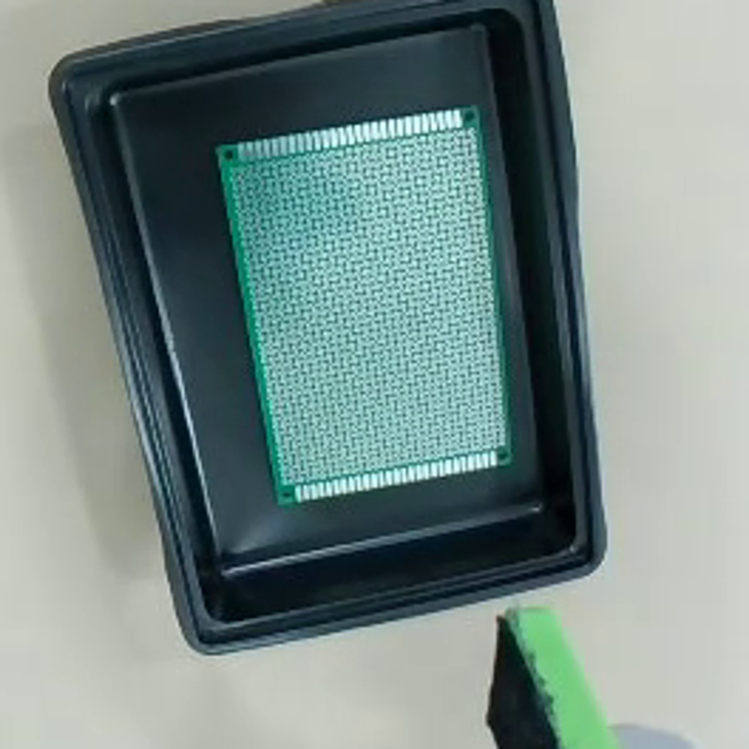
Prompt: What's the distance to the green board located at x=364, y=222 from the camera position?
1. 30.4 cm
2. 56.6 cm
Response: 1

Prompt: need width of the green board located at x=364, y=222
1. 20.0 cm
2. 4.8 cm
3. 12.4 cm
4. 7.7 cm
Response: 4

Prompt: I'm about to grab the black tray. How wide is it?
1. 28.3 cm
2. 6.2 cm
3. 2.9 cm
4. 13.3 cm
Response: 4

